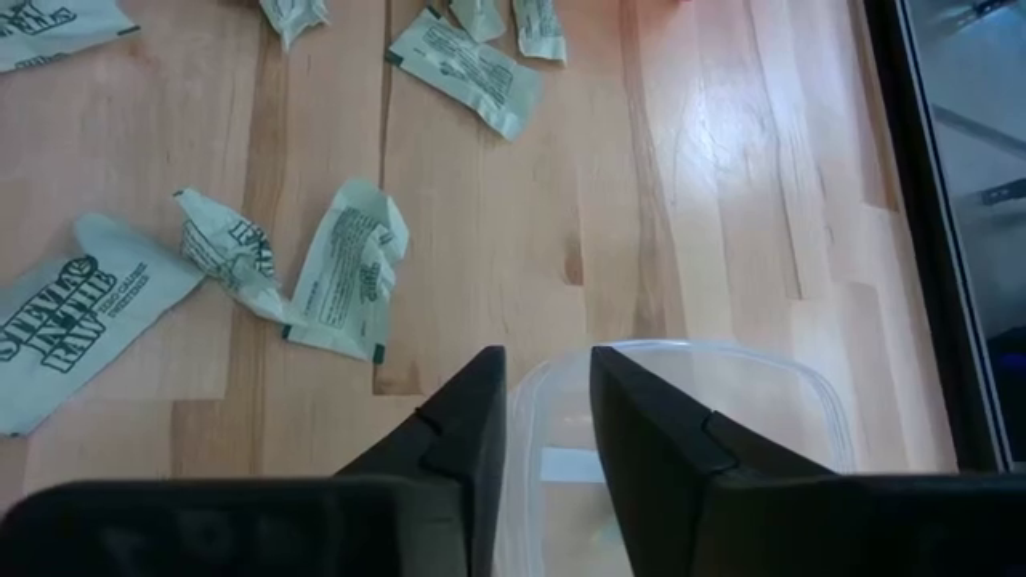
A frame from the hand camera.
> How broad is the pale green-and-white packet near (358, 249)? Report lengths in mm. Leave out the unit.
29
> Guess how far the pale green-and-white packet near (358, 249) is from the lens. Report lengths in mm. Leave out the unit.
175
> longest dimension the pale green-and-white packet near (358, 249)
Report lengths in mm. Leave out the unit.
58
